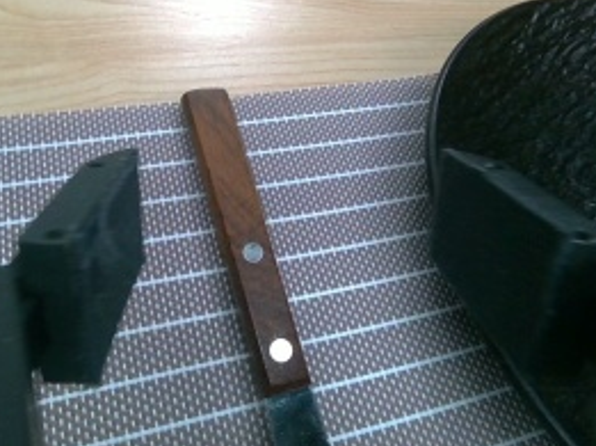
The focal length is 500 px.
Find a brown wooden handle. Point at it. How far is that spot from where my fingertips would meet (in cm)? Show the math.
Where the fingertips would meet: at (281, 187), depth: about 11.2 cm
Brown wooden handle: at (243, 239), depth: about 14.3 cm
Ahead = object depth - fingertip depth = 14.3 - 11.2 = 3.1 cm
Right of the fingertips: about -0.8 cm
Down from the fingertips: about 1.5 cm
Distance = sqrt(ahead^2 + right^2 + down^2) = sqrt(3.1^2 + (-0.8)^2 + 1.5^2) = 3.5 cm
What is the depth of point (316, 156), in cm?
17.3
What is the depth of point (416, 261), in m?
0.160
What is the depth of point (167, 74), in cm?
21.0
